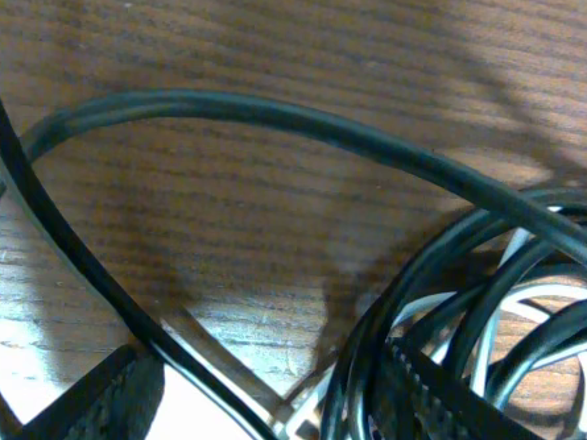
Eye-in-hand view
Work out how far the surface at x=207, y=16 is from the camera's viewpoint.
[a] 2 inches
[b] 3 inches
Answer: b
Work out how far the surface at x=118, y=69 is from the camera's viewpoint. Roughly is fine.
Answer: 3 inches
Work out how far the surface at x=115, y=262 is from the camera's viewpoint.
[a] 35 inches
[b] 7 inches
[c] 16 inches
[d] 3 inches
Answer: d
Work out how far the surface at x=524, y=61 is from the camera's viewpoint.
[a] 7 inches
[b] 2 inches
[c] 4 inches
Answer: c
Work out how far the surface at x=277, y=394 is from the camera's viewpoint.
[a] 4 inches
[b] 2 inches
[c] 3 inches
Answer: a
